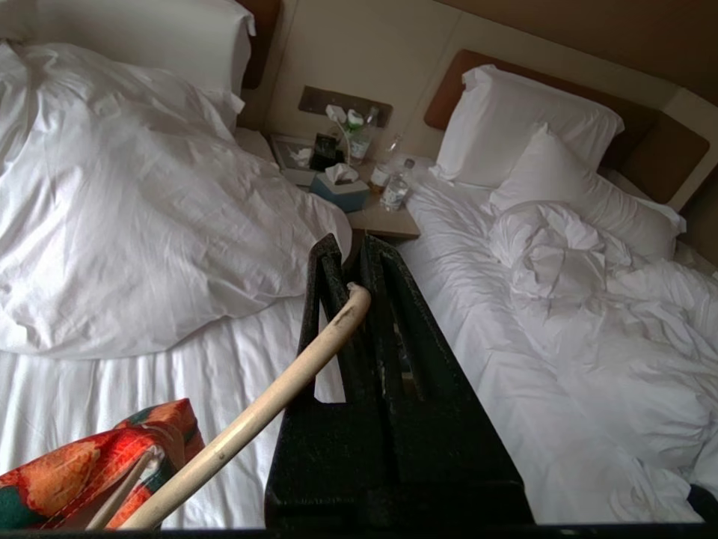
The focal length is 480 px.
Point <359, 145> and point <66, 136>: which of them is farther from the lens? -> point <359, 145>
Point <612, 157> and point <381, 33>: which of them is farther from the lens? -> point <612, 157>
Point <618, 501> and point <171, 319>: which of them is farther from the lens? -> point <618, 501>
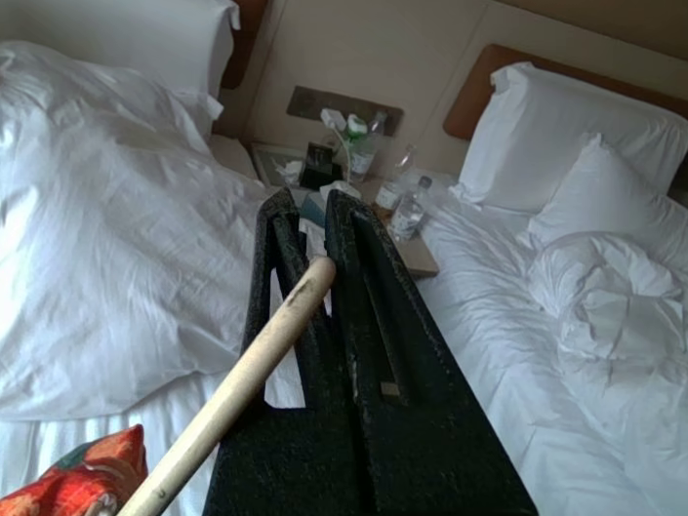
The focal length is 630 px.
Point <536, 444> and the bunched duvet located at <16, 214>: which of them is farther from the lens? -> point <536, 444>
Point <429, 55> and point <237, 10>: which of them is farther from the lens? -> point <429, 55>
Point <621, 355> and point <557, 117>: which of them is farther from the lens? -> point <557, 117>
